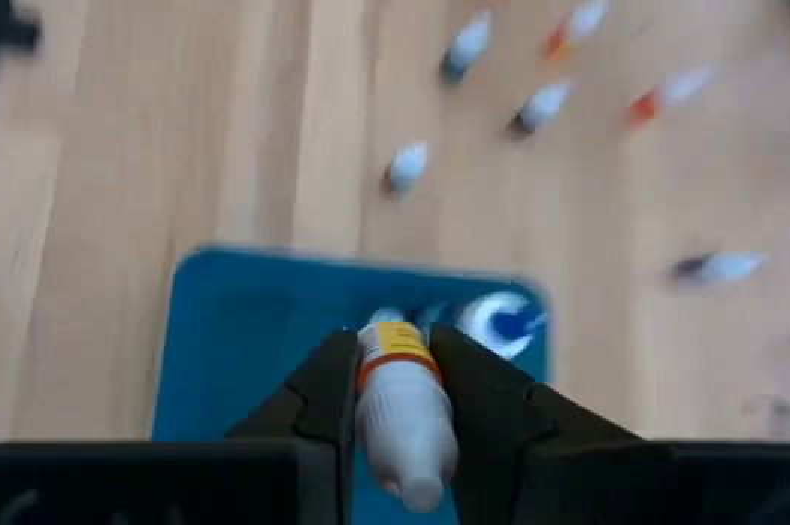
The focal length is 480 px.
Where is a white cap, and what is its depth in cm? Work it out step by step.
Position in the image: (405, 410)
Edges: (364, 444), (451, 429)
Apparent size = sqrt((451 - 364)^2 + (444 - 429)^2) = 88 px
True size ≈ 1.4 cm
Distance = focal length * true size / apparent size = 480 * 1.4 / 88 = 7.6 cm
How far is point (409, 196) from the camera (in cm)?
31.5
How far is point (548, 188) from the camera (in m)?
0.335
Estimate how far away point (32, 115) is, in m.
0.285
